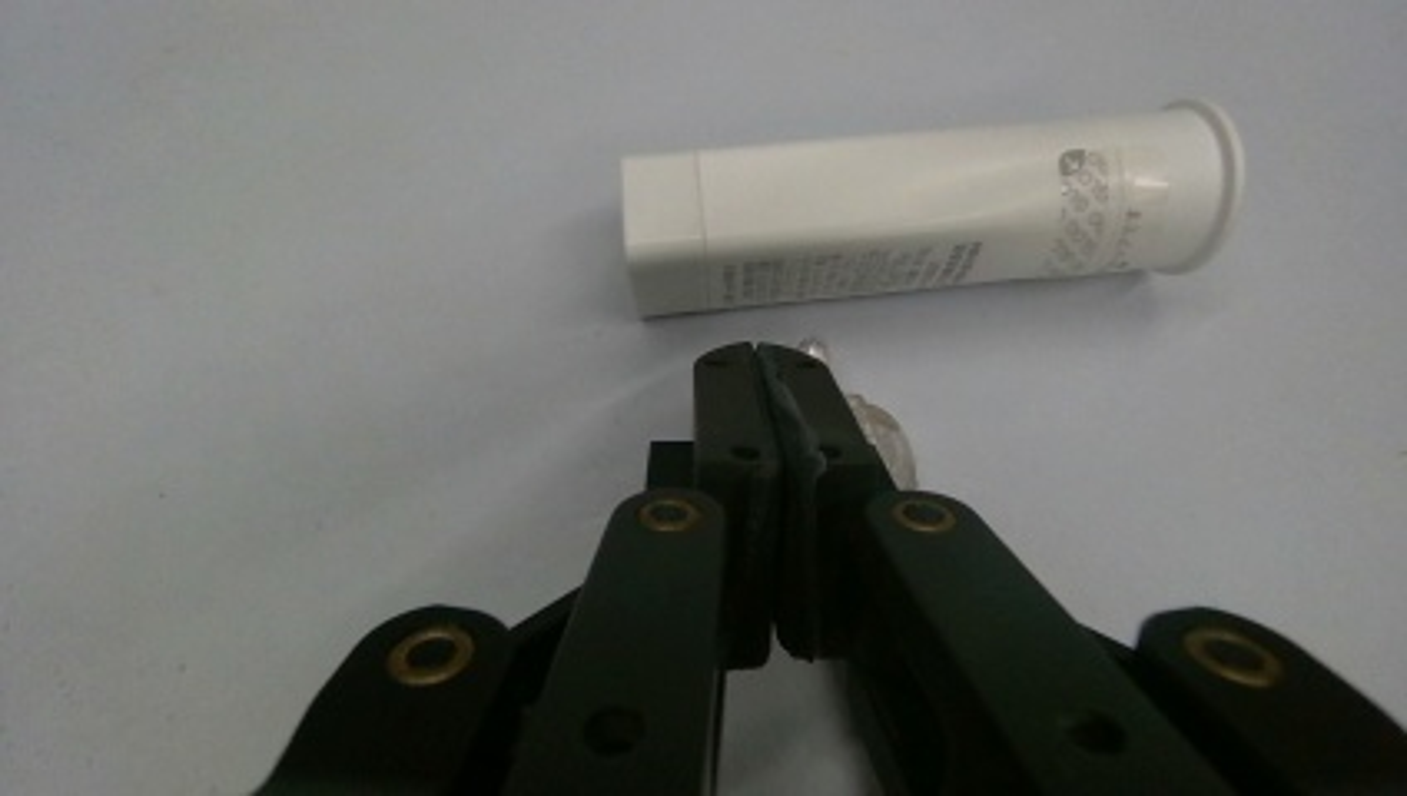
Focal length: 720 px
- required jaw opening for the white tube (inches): 0.9
